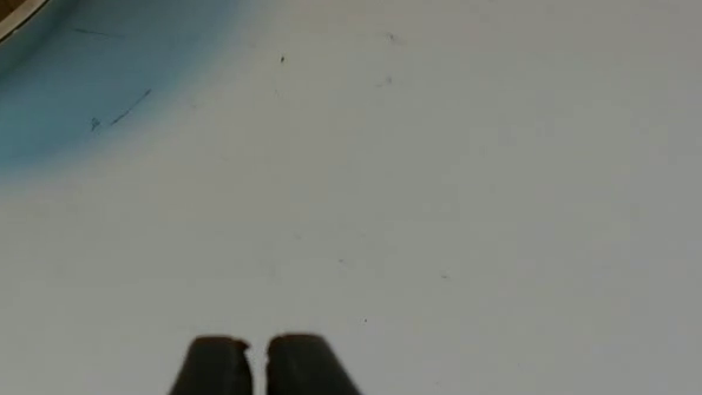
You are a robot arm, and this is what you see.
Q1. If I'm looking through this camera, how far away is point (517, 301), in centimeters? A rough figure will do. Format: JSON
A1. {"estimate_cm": 43}

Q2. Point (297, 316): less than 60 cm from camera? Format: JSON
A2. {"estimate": true}

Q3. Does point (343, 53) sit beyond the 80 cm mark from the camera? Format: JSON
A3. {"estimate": false}

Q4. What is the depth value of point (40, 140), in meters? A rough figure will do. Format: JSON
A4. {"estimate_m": 0.45}

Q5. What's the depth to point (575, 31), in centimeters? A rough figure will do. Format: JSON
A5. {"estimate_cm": 47}

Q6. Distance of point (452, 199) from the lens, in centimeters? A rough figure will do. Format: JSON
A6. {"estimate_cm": 44}

